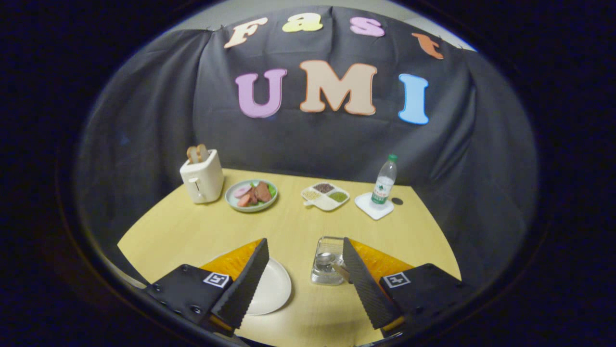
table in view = Yes.
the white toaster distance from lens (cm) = 49.1
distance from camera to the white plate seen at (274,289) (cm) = 25.4
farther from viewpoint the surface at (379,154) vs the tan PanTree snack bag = Not in view.
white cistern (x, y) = White cistern not found.
